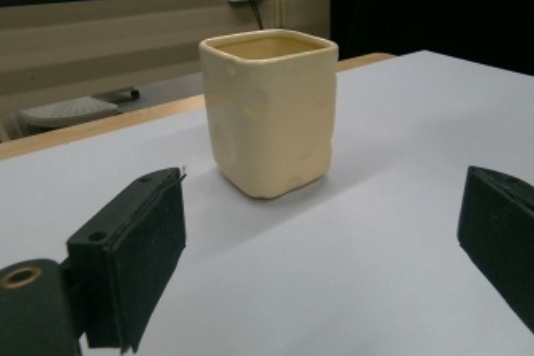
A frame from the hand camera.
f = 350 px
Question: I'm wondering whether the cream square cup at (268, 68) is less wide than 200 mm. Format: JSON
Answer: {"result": true}

